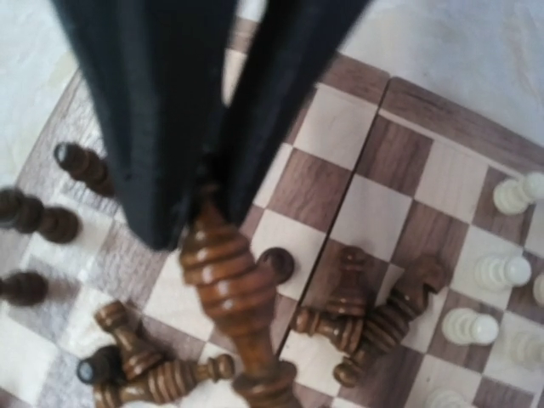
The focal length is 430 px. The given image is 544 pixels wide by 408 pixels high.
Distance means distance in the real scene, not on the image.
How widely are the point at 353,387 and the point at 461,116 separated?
13.3 cm

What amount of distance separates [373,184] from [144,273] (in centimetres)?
10.7

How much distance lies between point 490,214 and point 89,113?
0.19 metres

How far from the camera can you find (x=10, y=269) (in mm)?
181

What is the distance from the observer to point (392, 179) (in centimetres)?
18.9

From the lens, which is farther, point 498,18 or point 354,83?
point 498,18

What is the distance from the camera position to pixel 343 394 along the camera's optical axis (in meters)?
0.17

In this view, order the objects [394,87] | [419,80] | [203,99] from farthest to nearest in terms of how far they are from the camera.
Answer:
1. [419,80]
2. [394,87]
3. [203,99]

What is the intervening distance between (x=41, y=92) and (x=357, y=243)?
188mm

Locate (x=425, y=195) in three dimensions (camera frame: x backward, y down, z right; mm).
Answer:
(-188, -4, 70)

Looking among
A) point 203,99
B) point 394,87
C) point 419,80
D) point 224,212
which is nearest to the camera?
point 203,99

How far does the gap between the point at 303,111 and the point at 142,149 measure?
0.443 feet

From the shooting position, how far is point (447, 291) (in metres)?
0.18

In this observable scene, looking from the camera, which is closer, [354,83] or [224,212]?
[224,212]

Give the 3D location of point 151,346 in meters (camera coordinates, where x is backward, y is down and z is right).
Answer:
(-0.168, 0.057, -0.047)

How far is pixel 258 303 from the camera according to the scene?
0.269 feet

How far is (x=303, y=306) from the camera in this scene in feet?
0.56

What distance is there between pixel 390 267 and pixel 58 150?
5.56 inches

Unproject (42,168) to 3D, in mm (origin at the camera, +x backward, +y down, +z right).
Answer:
(-190, -17, -106)

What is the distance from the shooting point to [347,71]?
19.9 cm

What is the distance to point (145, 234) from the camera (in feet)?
0.28

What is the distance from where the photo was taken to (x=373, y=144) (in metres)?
0.19

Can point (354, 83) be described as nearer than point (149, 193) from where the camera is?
No
